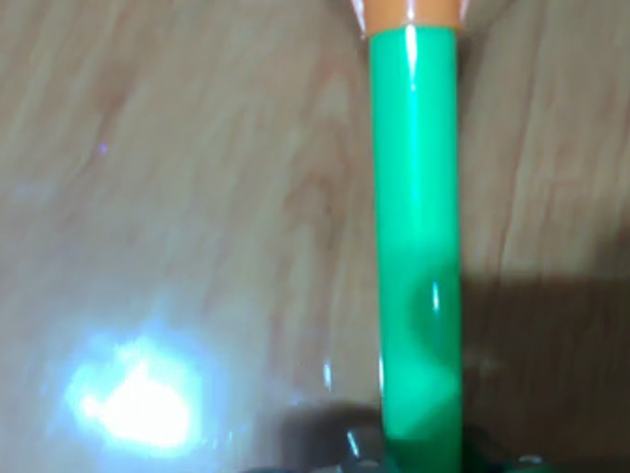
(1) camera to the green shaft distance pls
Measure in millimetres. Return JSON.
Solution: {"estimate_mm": 174}
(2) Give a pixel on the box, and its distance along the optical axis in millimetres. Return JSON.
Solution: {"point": null, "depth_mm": null}
